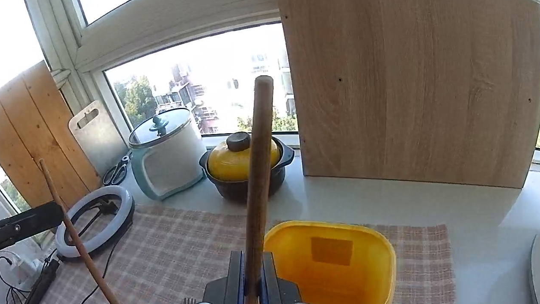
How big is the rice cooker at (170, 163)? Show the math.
Physical size ~ 18.8 cm
Edge pixels: (152, 117), (181, 190)
Size in pixels = sqrt((181 - 152)**2 + (190 - 117)**2) = 79 px
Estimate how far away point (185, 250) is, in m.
0.484
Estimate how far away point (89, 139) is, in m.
0.710
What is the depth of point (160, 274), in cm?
45.3
